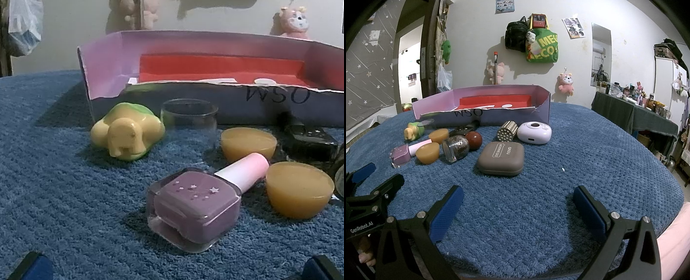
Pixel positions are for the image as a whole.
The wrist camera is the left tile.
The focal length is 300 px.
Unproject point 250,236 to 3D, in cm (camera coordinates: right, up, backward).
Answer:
(3.6, -4.3, -13.0)

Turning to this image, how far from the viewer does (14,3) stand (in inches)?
33.96

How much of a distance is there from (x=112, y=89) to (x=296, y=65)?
11.35 inches

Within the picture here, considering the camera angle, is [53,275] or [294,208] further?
[294,208]

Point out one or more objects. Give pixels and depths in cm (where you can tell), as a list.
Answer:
- purple nail-polish bottle (195,203): 12.3 cm
- purple cardboard box (242,103): 24.3 cm
- back wall (196,7): 136.1 cm
- clear cup (188,117)
- yellow-green toy (127,135): 18.1 cm

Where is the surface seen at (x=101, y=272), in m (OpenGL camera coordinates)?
(-0.028, -0.052, -0.110)

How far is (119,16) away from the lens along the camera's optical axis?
1363mm

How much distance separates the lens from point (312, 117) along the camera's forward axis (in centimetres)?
25.7

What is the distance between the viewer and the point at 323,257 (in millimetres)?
95

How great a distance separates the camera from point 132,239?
0.128 metres

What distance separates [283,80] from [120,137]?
1.068 feet

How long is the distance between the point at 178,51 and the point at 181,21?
1.044m

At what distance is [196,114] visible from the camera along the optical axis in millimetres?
211

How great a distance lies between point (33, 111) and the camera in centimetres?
30.2

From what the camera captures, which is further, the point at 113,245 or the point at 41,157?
the point at 41,157

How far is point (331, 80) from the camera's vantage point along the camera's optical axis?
394mm

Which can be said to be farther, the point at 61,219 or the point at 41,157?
the point at 41,157

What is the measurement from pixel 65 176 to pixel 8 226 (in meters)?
0.054
